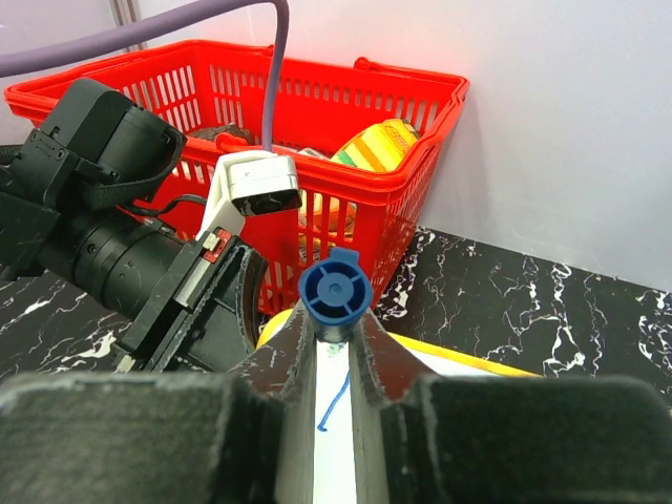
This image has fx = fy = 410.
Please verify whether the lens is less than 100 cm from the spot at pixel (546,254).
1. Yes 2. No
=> 1
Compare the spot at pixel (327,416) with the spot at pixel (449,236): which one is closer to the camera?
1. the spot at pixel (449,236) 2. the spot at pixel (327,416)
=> 2
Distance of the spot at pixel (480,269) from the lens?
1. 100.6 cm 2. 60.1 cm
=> 2
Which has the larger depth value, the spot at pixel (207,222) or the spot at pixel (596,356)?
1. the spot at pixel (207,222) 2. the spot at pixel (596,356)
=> 2
